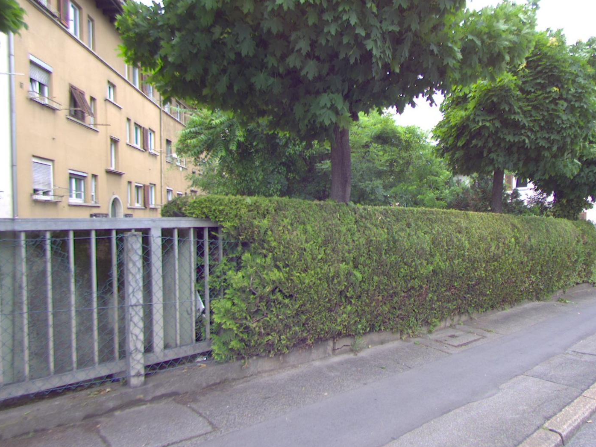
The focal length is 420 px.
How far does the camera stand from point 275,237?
12.5 feet

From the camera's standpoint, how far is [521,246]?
708 cm

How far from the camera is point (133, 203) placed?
2142 cm

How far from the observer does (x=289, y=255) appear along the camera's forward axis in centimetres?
389

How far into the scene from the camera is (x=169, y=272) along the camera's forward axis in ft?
11.5

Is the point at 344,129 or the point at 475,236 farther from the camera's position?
the point at 475,236

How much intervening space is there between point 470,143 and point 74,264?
6396 mm

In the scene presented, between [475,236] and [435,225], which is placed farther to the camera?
[475,236]

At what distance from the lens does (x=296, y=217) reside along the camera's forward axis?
4.01m

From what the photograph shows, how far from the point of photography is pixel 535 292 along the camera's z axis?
796 cm

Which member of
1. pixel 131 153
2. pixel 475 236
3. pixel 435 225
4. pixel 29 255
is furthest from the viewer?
pixel 131 153

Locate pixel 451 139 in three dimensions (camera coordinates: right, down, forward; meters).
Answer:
(2.71, -1.42, 7.40)

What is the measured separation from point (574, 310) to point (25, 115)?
48.5ft

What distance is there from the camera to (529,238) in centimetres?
727

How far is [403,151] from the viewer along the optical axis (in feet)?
42.7

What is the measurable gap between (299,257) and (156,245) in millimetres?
1287

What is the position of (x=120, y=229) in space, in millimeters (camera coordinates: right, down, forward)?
(-1350, 42, 3284)

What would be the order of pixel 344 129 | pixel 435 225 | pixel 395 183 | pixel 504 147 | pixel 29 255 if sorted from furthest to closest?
pixel 395 183
pixel 504 147
pixel 435 225
pixel 344 129
pixel 29 255

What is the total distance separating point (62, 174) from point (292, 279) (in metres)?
13.7

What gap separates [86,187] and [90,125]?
7.66ft

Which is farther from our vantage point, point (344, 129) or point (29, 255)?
point (344, 129)

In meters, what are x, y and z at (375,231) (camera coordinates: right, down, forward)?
(0.87, 0.09, 4.71)

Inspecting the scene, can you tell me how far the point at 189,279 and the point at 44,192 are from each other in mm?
12981
